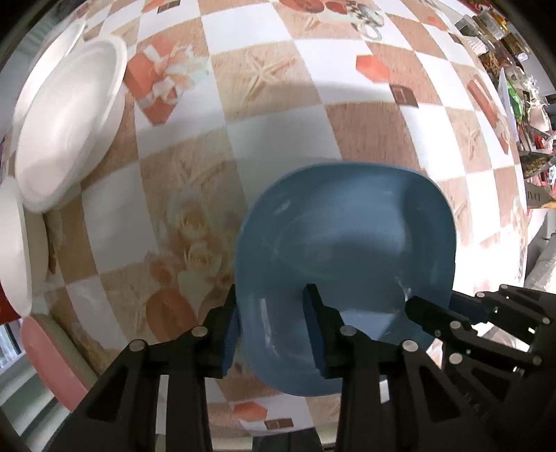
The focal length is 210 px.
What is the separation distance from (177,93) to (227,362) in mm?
157

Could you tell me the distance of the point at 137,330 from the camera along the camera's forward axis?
12.3cm

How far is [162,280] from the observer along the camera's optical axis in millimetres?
121

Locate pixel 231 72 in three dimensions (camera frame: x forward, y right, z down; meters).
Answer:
(0.110, -0.028, -0.108)

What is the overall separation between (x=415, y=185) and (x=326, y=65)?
102 mm

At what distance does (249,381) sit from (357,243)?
4.89 inches

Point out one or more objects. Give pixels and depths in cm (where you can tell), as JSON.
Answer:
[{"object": "tabletop", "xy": [278, 122], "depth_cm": 11.5}, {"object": "pink dish", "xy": [45, 362]}]

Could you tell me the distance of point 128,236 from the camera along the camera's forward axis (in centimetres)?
11.7

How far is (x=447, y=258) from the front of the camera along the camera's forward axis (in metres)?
0.114

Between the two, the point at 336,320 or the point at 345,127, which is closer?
the point at 336,320

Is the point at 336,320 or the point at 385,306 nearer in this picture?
the point at 336,320

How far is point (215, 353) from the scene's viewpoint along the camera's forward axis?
70mm

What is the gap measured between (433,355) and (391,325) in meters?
0.085

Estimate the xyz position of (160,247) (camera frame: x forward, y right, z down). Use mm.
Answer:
(119, -70, 7)

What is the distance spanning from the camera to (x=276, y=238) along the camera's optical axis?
4.75 inches

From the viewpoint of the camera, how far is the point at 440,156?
0.123m

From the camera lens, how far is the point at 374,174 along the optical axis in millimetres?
113

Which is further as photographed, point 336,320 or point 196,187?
point 196,187
